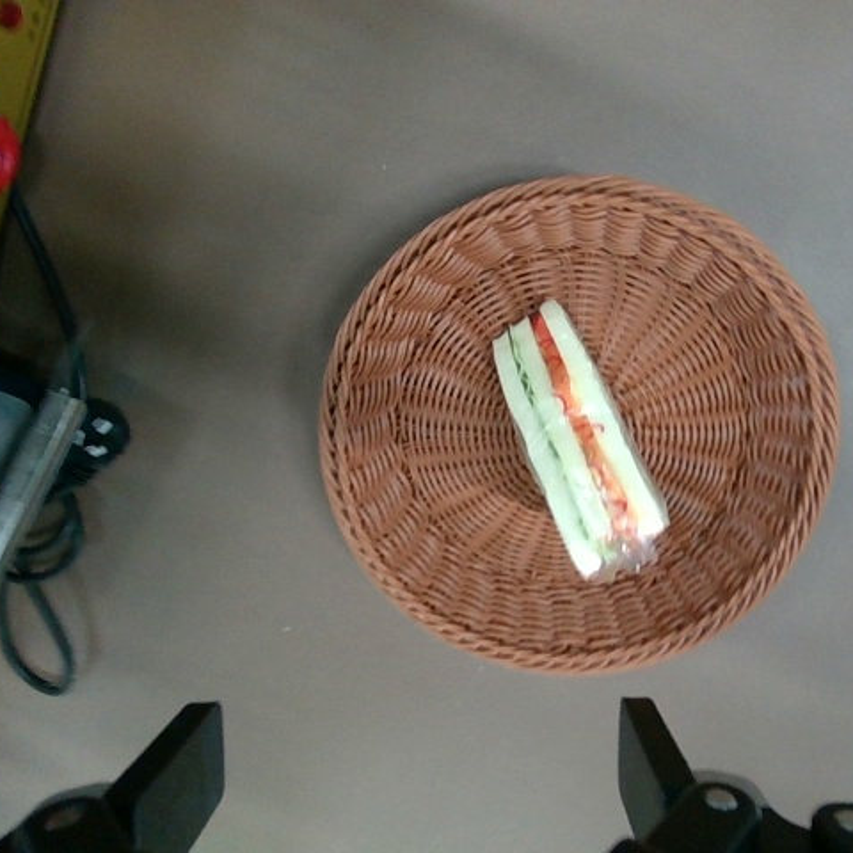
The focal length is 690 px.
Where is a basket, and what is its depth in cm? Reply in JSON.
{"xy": [745, 338], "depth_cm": 40.2}
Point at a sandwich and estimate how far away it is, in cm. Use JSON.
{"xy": [578, 438], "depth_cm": 34.7}
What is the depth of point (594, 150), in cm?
39.7
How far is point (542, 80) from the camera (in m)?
0.39
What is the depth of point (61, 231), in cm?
41.3
